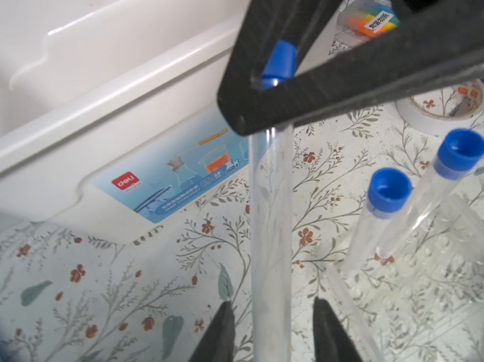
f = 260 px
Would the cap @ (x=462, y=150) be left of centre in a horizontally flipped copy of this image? Yes.
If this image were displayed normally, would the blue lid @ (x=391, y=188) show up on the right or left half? Right.
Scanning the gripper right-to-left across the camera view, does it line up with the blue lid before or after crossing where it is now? Before.
